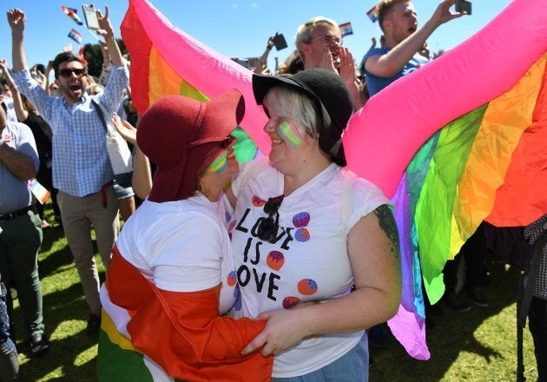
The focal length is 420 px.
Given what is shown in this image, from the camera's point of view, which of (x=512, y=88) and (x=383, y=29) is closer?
(x=512, y=88)

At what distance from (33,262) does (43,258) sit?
8.16 ft

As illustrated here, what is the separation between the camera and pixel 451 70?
1350 mm

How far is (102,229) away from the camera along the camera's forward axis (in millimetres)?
3701

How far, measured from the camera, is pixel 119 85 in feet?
11.7

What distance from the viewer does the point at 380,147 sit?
1529 mm

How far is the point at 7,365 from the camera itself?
95.2 inches

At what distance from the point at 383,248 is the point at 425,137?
1.56 feet

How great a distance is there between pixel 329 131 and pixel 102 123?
2.77 metres

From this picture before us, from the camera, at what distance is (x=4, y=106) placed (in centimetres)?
533

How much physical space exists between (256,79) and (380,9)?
6.95 ft

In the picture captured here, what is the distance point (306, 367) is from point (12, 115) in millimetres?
5153

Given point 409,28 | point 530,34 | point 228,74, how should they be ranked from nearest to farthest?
point 530,34, point 228,74, point 409,28

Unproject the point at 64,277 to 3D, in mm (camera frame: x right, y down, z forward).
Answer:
(-2482, 1027, 4953)

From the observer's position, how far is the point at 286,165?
57.1 inches

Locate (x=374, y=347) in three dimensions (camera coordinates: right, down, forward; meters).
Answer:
(0.81, 1.26, 3.35)

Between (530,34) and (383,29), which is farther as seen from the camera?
(383,29)

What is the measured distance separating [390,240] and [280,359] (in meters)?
0.59

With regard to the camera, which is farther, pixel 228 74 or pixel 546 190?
pixel 228 74

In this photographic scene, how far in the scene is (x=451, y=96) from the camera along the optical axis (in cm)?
137

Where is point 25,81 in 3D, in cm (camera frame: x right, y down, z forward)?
(-205, -91, 345)

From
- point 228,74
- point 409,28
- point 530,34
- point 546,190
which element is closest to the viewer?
point 530,34

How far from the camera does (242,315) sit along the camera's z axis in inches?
60.0
